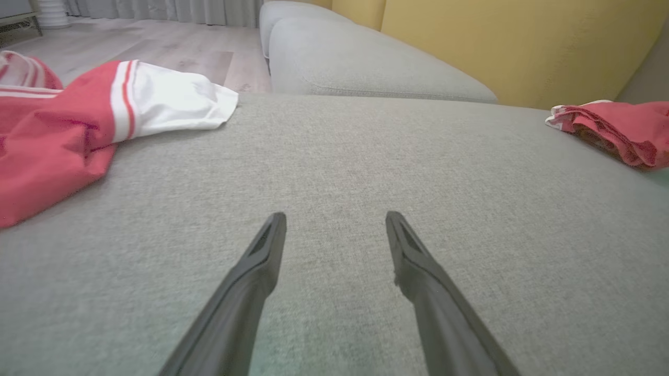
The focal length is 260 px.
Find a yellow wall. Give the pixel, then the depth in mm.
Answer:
(496,42), 728 mm

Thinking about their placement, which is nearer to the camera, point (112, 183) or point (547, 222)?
point (112, 183)

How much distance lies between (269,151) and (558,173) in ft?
0.924

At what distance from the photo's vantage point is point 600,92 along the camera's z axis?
644 millimetres

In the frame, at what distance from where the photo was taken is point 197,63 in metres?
1.649

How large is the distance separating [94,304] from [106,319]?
0.035 feet

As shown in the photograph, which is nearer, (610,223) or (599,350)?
(599,350)

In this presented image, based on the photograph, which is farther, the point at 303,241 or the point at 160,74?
the point at 160,74

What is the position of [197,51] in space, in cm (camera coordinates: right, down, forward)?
(-104.2, -112.4, 188.7)

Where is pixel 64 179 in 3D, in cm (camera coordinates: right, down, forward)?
(-16.0, -1.2, 14.3)

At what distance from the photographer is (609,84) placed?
634mm

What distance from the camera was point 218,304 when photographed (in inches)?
2.55

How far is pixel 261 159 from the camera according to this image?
0.668ft

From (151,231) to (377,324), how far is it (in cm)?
13.2

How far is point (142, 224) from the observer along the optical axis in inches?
5.65

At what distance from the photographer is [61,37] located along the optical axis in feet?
5.998

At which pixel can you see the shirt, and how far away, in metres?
(53, 141), 0.156 metres

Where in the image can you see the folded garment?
[622, 128]

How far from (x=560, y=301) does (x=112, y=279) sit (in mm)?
243

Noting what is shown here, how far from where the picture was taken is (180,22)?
2797 millimetres
